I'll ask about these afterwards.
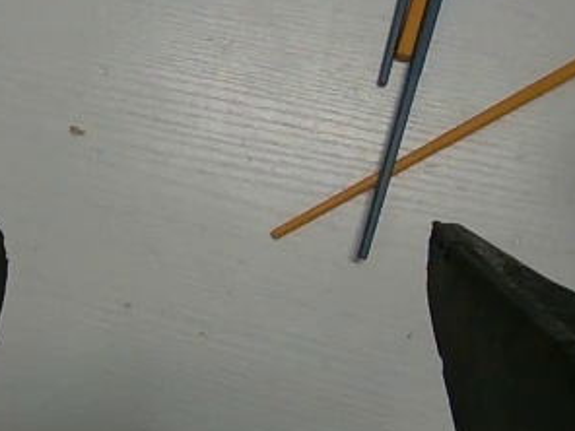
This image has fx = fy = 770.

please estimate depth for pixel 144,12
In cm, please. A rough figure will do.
33 centimetres
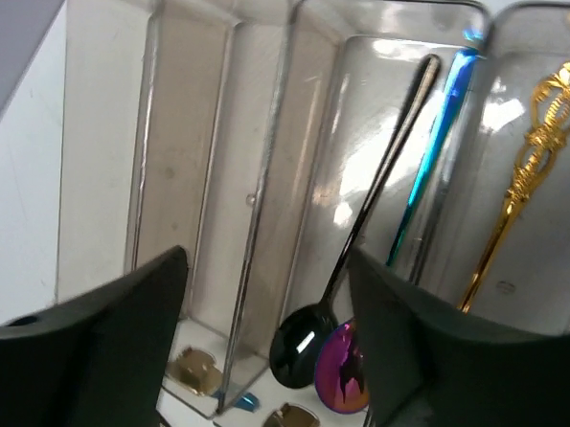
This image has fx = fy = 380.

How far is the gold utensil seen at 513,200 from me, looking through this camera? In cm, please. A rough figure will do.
18 centimetres
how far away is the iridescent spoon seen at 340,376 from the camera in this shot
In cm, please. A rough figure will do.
21 centimetres
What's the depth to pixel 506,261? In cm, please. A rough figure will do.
19 centimetres
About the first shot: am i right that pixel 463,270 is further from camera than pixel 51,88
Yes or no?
no
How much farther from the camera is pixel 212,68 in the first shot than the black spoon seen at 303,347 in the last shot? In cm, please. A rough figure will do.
11 centimetres
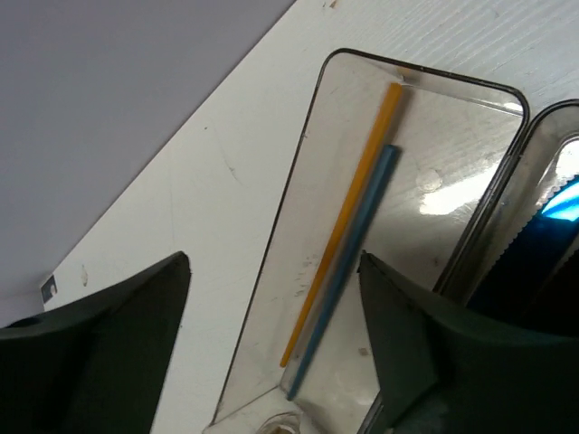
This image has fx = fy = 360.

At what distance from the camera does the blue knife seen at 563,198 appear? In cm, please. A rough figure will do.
14 centimetres
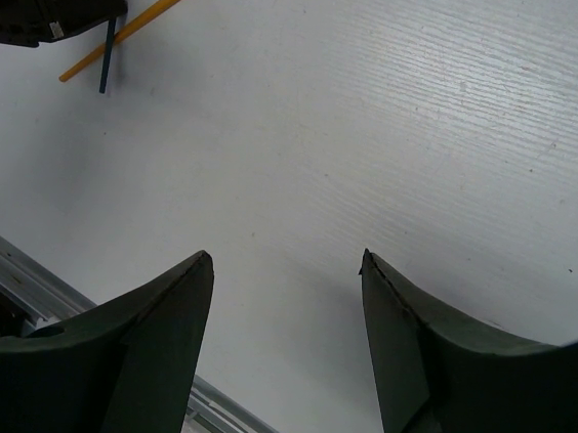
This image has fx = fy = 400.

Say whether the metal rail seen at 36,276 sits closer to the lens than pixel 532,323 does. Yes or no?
no
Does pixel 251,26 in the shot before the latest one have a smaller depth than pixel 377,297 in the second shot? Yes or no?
no
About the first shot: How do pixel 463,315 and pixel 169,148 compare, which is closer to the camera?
pixel 463,315
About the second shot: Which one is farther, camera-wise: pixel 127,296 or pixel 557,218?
pixel 557,218
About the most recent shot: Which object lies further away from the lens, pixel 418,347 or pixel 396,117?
pixel 396,117
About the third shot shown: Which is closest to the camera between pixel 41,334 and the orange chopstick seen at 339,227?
pixel 41,334
